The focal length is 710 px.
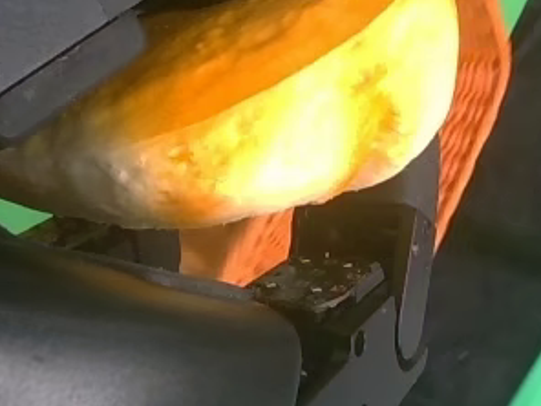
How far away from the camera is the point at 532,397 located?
85.9cm

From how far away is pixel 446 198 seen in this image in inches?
19.33

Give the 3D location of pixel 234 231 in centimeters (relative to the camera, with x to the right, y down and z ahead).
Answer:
(-1.6, 1.3, 33.0)

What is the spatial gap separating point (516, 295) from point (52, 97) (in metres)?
0.889

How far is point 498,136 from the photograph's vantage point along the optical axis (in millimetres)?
1034

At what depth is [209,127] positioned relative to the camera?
10.9 centimetres

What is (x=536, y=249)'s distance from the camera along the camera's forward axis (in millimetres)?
914

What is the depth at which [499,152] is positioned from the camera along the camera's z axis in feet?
3.343

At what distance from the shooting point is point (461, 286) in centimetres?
93.3

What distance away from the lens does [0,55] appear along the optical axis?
0.299 ft

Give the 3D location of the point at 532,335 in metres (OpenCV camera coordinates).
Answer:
(0.326, 0.164, 0.876)

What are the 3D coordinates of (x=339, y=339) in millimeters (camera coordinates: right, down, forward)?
(13, 26, 135)

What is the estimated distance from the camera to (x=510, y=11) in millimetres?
699
